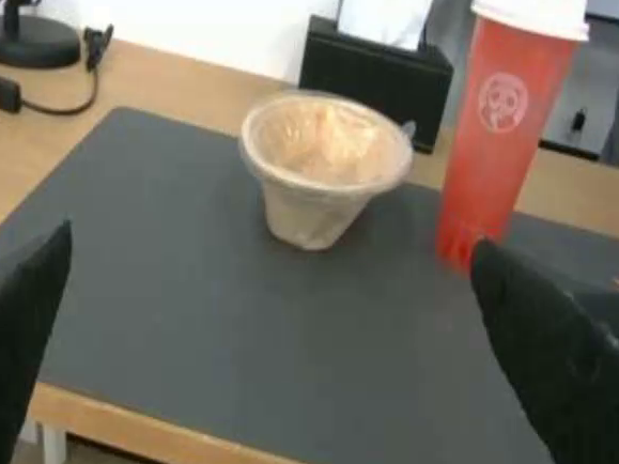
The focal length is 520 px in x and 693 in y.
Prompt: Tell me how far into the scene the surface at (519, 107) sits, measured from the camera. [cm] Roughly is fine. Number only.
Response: 45

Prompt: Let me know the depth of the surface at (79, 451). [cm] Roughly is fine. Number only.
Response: 122

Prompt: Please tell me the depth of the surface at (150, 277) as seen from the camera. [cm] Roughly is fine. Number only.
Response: 38

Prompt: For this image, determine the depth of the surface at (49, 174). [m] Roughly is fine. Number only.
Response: 0.45

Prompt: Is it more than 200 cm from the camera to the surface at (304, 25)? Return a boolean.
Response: False

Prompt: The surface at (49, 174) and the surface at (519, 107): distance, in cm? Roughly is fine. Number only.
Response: 41

